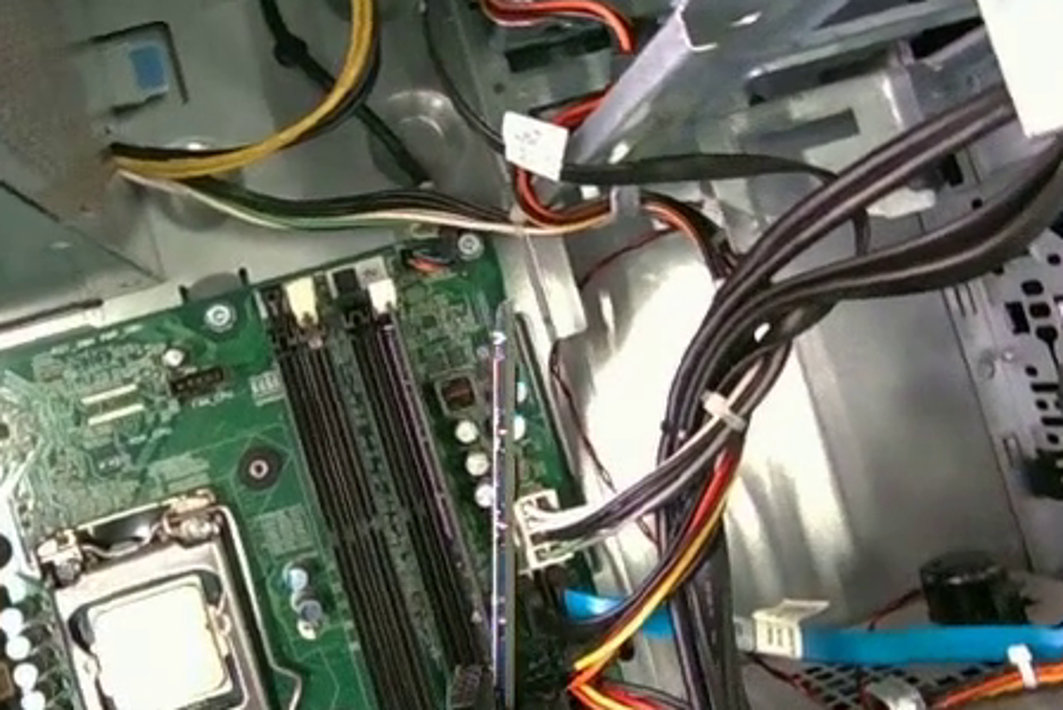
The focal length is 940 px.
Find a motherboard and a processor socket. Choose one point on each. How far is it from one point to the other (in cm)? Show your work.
Motherboard: pixel (81, 585), depth ≈ 24.8 cm
Processor socket: pixel (155, 604), depth ≈ 24.9 cm
Offset across the image ≈ 2.0 cm
Depth offset = 24.9 − 24.8 = 0.1 cm
Distance = √(offset across the image² + depth offset²) = √(2.0² + 0.1²) = 2.0 cm
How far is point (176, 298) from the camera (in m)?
0.271
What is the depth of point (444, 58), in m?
0.282
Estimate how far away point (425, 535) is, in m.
0.257
